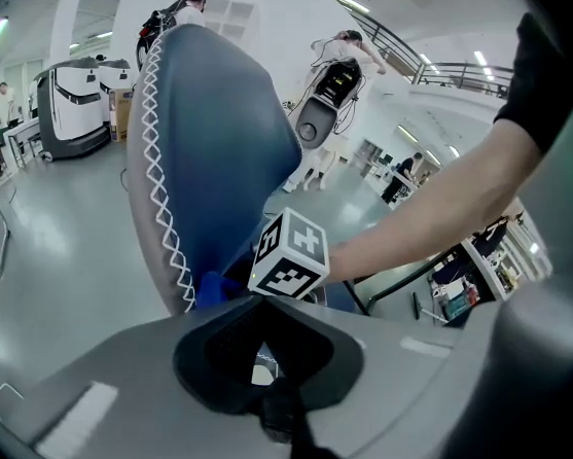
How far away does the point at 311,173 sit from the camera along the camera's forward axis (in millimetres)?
1836

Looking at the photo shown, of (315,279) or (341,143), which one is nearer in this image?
(315,279)

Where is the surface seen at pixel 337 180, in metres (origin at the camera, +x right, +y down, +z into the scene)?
(1.003, -0.934, 2.888)

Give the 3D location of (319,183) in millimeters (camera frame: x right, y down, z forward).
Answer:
(508, -693, 2308)

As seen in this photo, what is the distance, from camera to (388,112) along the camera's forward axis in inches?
147.77

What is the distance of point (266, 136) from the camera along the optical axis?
28.2cm

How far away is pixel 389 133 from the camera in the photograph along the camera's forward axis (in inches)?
168.21

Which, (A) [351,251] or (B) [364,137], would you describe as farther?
(B) [364,137]

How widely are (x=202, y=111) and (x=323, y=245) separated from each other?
0.217m

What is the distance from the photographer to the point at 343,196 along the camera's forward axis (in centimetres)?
241.3

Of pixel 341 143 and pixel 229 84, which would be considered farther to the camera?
pixel 341 143

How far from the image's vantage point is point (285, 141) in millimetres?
345

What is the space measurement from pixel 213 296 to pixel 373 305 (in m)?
1.148

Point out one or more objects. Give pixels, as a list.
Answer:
- person (364, 48)

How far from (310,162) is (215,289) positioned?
1684 millimetres

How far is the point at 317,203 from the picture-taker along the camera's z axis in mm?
1845

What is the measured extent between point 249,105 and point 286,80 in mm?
2030

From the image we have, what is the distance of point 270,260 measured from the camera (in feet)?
0.501
